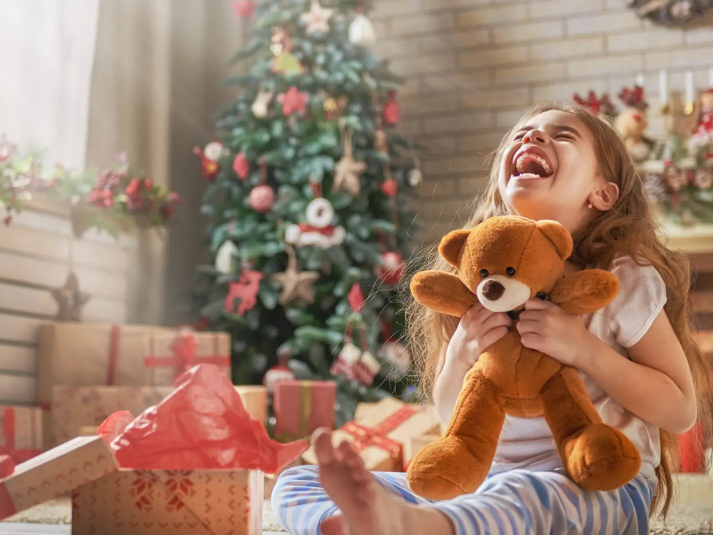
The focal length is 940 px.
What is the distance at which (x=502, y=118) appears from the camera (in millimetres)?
3891

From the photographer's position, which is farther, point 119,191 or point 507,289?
point 119,191

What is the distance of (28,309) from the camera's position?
2.98 metres

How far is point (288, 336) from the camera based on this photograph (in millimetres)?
3529

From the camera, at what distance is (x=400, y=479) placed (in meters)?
1.29

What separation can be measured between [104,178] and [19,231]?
35cm

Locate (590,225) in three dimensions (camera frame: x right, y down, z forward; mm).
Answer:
(340, -60, 1373)

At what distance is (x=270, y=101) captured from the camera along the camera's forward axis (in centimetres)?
351

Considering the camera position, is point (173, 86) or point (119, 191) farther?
point (173, 86)

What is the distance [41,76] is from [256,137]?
0.77m

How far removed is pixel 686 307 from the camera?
139 centimetres

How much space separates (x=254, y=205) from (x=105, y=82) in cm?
79

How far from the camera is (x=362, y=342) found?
3272 millimetres

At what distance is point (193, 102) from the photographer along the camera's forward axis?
4.10m

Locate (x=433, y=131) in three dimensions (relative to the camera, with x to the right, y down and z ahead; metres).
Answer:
(0.33, -0.58, 3.99)

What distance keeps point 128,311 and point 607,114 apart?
1.93m

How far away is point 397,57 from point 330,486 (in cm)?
334

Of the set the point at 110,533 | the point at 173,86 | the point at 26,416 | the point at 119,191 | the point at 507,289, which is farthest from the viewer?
the point at 173,86

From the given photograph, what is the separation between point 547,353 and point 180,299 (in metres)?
2.96

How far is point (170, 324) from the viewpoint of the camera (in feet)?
12.6

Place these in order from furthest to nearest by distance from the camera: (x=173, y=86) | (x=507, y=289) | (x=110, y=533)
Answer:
(x=173, y=86) → (x=110, y=533) → (x=507, y=289)

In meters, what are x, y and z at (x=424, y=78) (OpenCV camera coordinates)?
(0.29, -0.81, 4.03)

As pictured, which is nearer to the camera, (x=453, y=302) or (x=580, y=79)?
(x=453, y=302)
